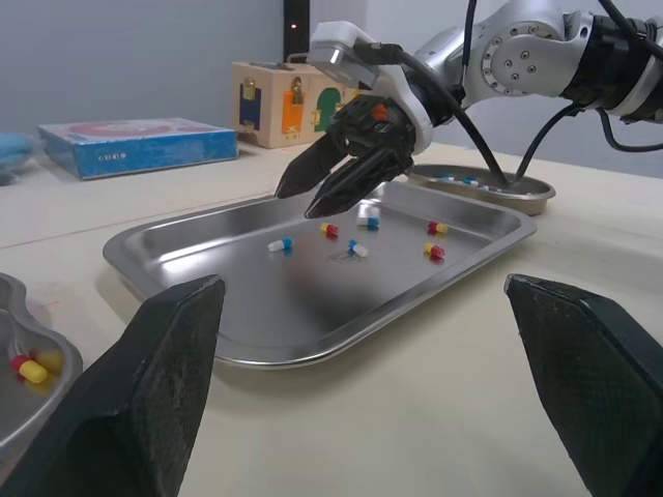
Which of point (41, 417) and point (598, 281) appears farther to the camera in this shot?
point (598, 281)

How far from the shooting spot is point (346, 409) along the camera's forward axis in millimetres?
175

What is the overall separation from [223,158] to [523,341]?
582 millimetres

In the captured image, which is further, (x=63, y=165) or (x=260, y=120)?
(x=260, y=120)

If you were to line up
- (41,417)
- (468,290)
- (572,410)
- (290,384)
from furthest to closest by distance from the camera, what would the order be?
(468,290) > (290,384) > (41,417) > (572,410)

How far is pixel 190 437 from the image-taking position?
77mm

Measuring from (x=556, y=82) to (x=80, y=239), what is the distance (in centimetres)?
38.6

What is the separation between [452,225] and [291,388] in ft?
0.838

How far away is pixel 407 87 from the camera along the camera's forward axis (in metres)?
0.277

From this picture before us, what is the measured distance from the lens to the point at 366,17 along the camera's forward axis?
0.862 metres

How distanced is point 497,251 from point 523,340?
20.1 centimetres

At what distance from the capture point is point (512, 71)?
0.297 meters

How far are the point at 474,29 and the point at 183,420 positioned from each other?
33.5 cm

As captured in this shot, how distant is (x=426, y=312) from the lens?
247 mm

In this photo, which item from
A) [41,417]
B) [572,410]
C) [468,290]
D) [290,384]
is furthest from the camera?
[468,290]

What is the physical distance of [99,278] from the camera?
270 mm

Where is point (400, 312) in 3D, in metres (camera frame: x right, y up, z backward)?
(0.033, -0.033, -0.210)

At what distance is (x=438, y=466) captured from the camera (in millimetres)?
151

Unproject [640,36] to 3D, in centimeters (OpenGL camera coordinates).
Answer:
(19.9, 13.8, -26.6)

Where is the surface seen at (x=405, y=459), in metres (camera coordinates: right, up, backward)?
(0.026, -0.080, -0.154)

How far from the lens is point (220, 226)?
1.111 feet

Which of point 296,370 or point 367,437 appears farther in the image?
point 296,370

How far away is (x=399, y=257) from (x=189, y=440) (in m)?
0.263
